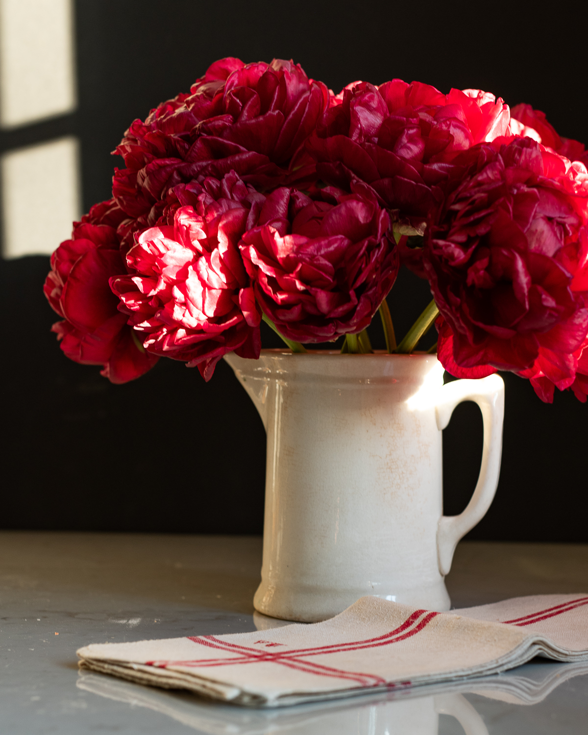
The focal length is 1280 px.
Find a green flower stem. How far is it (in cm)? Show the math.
Position in the image: (418, 329)
Endpoints: (400, 354), (436, 304)
Size in pixels = √((436 − 400)² + (354 − 304)²) = 62 px
Real size ≈ 4.1 cm
Depth = focal length × real size ÷ size in pixels = 1280 × 4.1 ÷ 62 = 84.6 cm
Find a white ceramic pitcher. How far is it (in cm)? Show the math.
Position in the image: (361, 477)
Endpoints: (342, 610), (377, 354)
Size in pixels = √((377 − 342)² + (610 − 354)²) = 258 px
Real size ≈ 17.3 cm
Depth = focal length × real size ÷ size in pixels = 1280 × 17.3 ÷ 258 = 85.8 cm
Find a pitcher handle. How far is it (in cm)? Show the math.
Position in the image: (489, 458)
Endpoints: (448, 573), (483, 379)
Size in pixels = √((483 − 448)² + (573 − 379)²) = 197 px
Real size ≈ 13.7 cm
Depth = focal length × real size ÷ size in pixels = 1280 × 13.7 ÷ 197 = 89.0 cm
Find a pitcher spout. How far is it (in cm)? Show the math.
Position in the image: (252, 383)
Endpoints: (233, 352), (267, 430)
Size in pixels = √((267 − 233)² + (430 − 352)²) = 85 px
Real size ≈ 6.0 cm
Depth = focal length × real size ÷ size in pixels = 1280 × 6.0 ÷ 85 = 90.4 cm
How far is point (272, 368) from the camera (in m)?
0.87
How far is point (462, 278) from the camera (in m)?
0.75
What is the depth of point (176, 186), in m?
0.79
